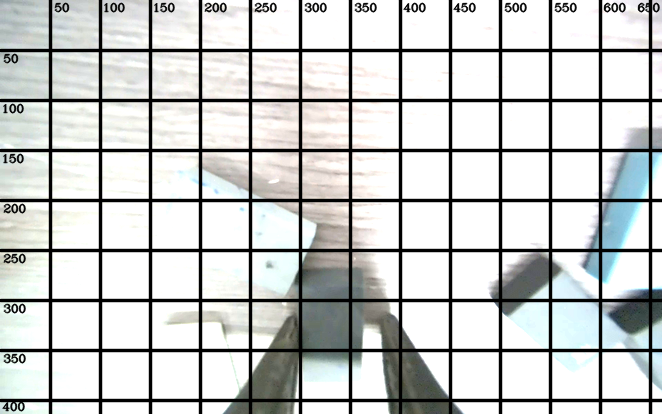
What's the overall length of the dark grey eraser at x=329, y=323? 1.6 inches.
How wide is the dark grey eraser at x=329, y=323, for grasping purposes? 0.9 inches.
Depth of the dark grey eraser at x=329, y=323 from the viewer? 3.1 inches.
